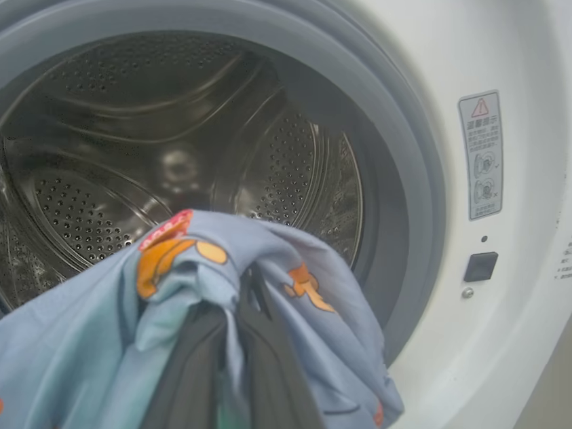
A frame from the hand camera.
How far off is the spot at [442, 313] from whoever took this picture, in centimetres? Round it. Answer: 26 cm
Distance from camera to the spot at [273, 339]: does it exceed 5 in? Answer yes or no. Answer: No
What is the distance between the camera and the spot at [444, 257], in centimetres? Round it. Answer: 24 cm
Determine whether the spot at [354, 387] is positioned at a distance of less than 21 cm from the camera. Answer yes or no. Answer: Yes
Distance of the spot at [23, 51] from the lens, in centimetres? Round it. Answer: 11 cm
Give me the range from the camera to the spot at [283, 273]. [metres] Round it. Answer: 0.10 m
